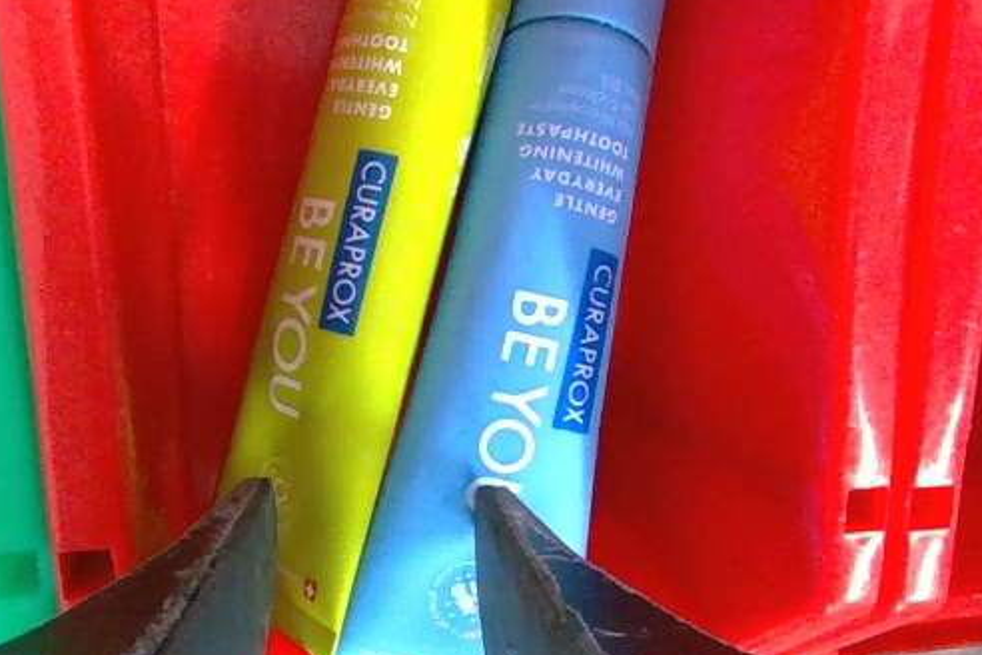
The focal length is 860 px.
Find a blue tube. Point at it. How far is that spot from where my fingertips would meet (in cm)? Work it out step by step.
Where the fingertips would meet: pixel (372, 507), depth ≈ 14.9 cm
Blue tube: pixel (501, 416), depth ≈ 15.1 cm
Ahead = object depth - fingertip depth = 15.1 - 14.9 = 0.2 cm
Right of the fingertips ≈ 2.3 cm
Down from the fingertips ≈ -1.6 cm
Total distance = √(ahead² + right² + down²) = √(0.2² + 2.3² + (-1.6)²) = 2.8 cm
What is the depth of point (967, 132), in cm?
11.5
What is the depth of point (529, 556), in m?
0.11
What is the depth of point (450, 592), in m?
0.15
